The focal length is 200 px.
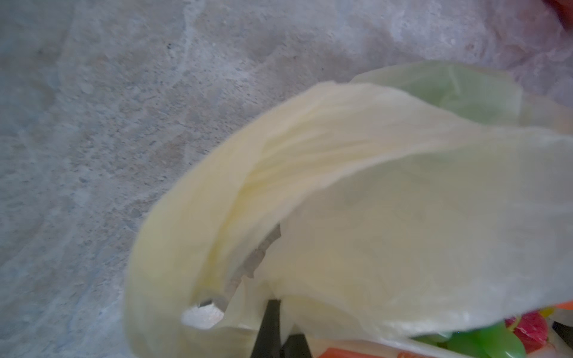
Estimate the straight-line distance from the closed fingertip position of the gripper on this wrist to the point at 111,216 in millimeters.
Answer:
93

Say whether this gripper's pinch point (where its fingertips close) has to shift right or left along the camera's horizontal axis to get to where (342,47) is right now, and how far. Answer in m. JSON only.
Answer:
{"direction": "right", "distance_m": 0.042}

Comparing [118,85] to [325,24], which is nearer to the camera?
[118,85]

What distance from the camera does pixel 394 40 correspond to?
5.85 inches

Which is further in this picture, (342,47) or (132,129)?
(342,47)

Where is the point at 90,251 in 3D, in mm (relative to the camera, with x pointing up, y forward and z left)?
(-31, 100, 95)

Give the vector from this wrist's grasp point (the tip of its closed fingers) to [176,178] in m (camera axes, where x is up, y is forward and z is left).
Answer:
(0.054, 0.015, 0.057)

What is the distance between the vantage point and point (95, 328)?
4.02 inches

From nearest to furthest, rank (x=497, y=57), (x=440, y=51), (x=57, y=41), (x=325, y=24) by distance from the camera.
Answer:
(x=57, y=41) < (x=325, y=24) < (x=440, y=51) < (x=497, y=57)

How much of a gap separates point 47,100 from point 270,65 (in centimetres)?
11.0

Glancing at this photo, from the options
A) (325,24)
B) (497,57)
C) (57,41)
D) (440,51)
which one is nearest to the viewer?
(57,41)

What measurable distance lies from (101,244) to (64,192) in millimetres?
28

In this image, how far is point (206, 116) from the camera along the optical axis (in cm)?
11.3

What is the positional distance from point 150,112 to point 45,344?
0.12 m

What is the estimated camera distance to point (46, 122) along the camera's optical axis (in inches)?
3.63

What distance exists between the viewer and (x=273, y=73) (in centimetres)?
12.3

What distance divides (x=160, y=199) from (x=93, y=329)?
6.8 cm

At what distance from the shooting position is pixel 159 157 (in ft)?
0.35

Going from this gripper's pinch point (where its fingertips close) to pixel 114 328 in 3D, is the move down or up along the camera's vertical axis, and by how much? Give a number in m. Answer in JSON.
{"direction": "down", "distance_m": 0.020}

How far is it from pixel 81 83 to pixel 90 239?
0.232ft

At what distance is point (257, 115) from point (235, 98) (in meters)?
0.02

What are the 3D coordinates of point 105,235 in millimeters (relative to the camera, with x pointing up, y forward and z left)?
(-24, 101, 89)

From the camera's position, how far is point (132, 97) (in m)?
0.10

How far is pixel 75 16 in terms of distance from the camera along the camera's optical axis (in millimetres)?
94

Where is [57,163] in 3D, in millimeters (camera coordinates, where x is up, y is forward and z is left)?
(10, 94, 105)

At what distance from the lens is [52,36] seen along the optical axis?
0.300 ft

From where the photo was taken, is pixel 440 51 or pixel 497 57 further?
pixel 497 57
